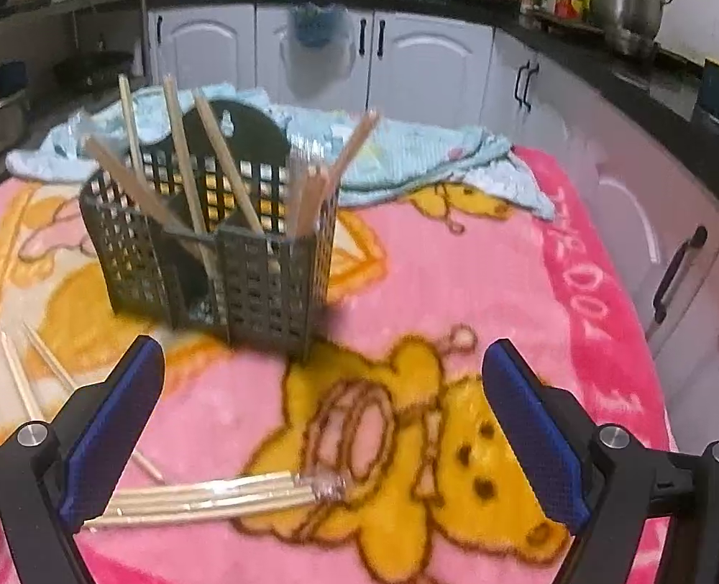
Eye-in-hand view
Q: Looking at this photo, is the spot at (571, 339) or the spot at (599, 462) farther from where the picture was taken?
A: the spot at (571, 339)
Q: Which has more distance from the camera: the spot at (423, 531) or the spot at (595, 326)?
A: the spot at (595, 326)
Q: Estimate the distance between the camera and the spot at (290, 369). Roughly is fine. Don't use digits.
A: twelve inches
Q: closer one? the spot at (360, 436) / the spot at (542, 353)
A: the spot at (360, 436)
